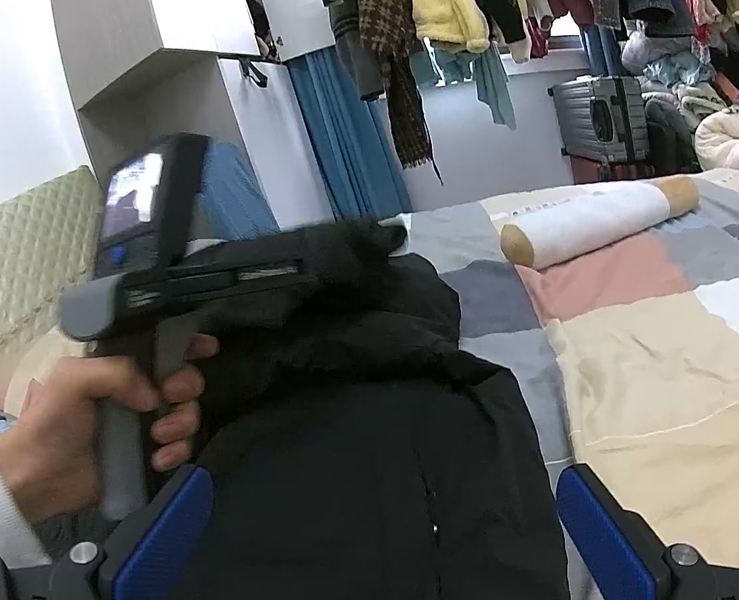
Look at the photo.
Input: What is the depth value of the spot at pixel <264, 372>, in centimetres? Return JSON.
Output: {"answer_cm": 35.1}
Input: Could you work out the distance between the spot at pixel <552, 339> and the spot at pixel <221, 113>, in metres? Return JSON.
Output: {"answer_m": 1.540}
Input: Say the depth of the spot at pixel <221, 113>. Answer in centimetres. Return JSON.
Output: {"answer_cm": 144.8}
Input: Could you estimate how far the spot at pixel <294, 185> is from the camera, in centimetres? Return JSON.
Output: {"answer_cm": 190.7}
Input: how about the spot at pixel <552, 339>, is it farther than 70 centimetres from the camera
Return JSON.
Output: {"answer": false}
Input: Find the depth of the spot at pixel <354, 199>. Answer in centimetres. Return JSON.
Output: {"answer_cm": 230.9}
